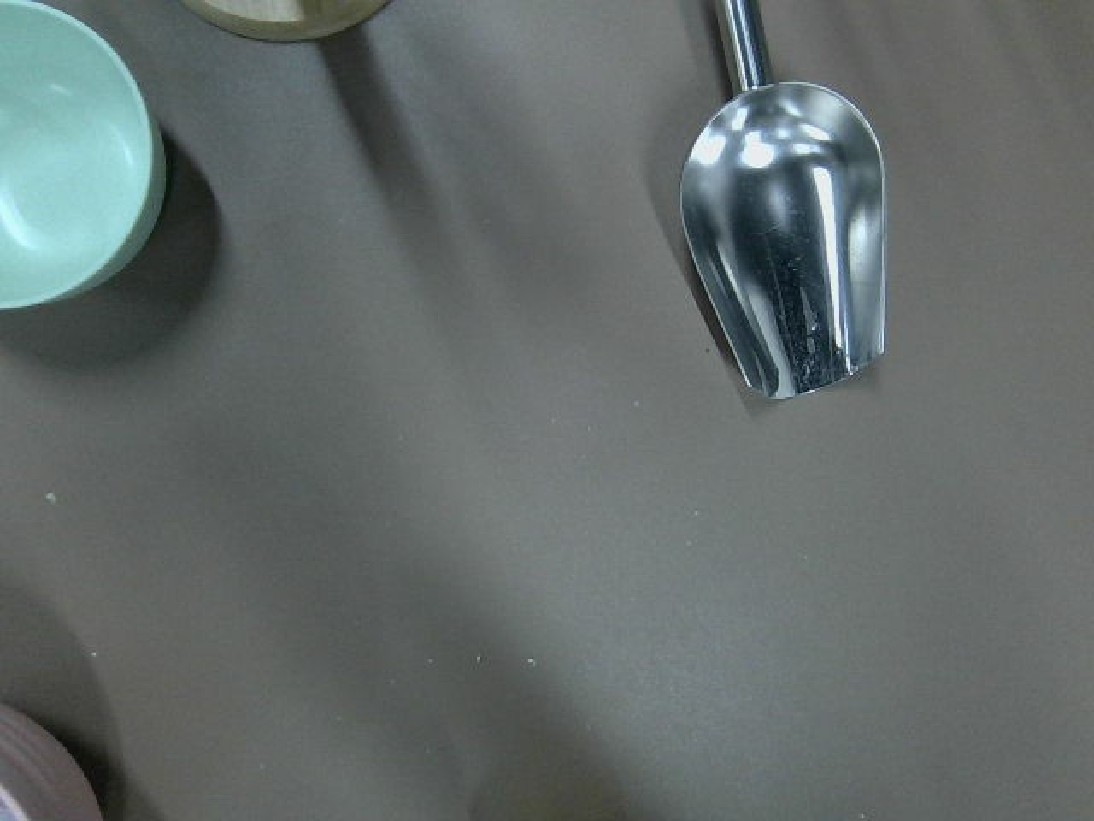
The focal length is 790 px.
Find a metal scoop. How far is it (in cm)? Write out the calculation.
Pixel: (783, 171)
Endpoints: (681, 199), (884, 199)
Size in pixels = 884 − 681 = 203 px
Actual size ≈ 9.5 cm
Depth = focal length × actual size ÷ size in pixels = 790 × 9.5 ÷ 203 = 37.0 cm
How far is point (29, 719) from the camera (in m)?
0.370
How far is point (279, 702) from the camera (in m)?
0.401
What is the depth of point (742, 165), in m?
0.365
